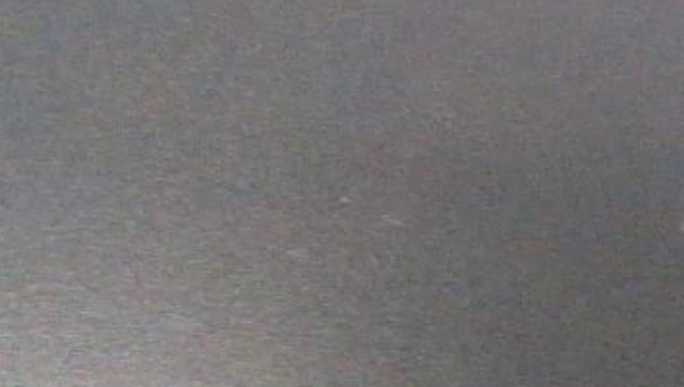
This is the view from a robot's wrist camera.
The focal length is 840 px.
Q1. Is the distance from the camera to pixel 650,382 smaller than the distance from the camera to pixel 101,22?
[A] Yes
[B] No
A1. A

Q2. What is the true 3D distance from pixel 650,382 to pixel 393,374?
[A] 0.019m
[B] 0.041m
A2. B

Q3. What's the distance from my viewpoint to pixel 225,248?
[A] 0.068m
[B] 0.141m
A3. B

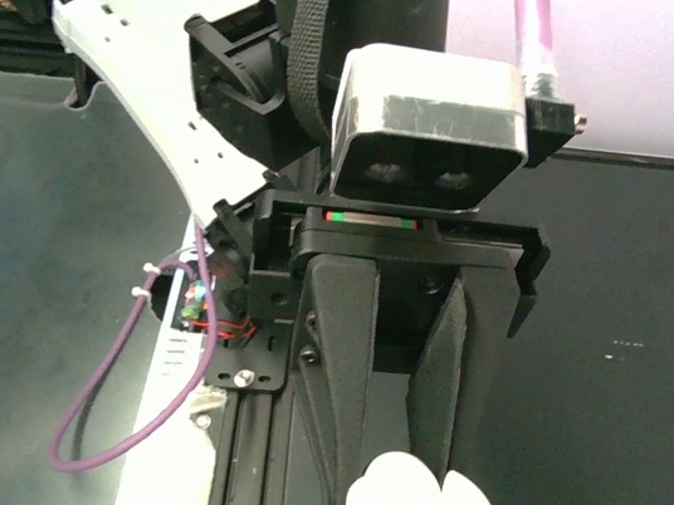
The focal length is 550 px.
Q4. Is the distance from the camera to pixel 27,73 smaller than the distance from the camera to pixel 569,300?
[A] No
[B] Yes
A4. A

Q5. What is the true 3D distance from pixel 130,354 to pixel 355,42?
[A] 0.394m
[B] 0.252m
A5. A

Q6. What's the distance from my viewpoint to pixel 355,42?
[A] 0.205m
[B] 0.410m
[C] 0.051m
[D] 0.103m
A6. A

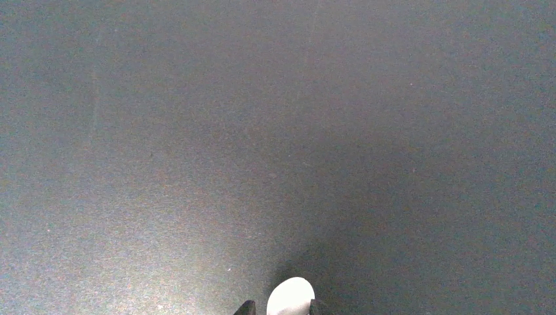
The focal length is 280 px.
Q7. What is the true 3D distance from pixel 80,84 to pixel 25,91?
[A] 0.030m
[B] 0.055m
A7. A

Q8. What's the distance from my viewpoint to pixel 262,140?
[A] 0.133m
[B] 0.032m
[C] 0.016m
[D] 0.065m
A8. A

